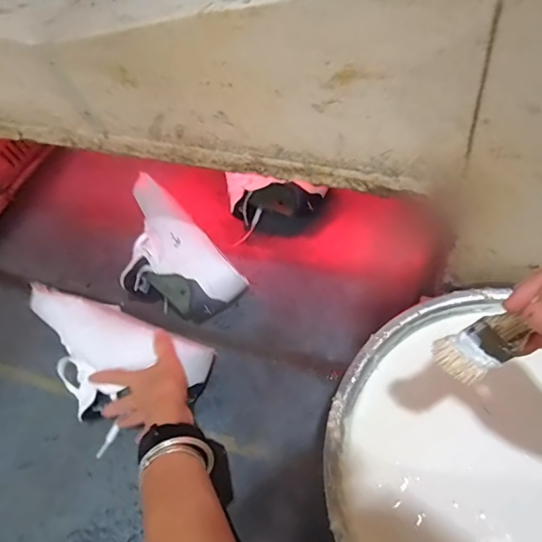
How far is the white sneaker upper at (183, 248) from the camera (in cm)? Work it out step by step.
Edges: (135, 180), (240, 296)
Actual size ≈ 23.6 cm
Size in the image = √((240 - 135)² + (296 - 180)²) = 156 px
Focal length ≈ 430 px
Depth = focal length · actual size / size in the image = 430 · 23.6 / 156 = 65.1 cm
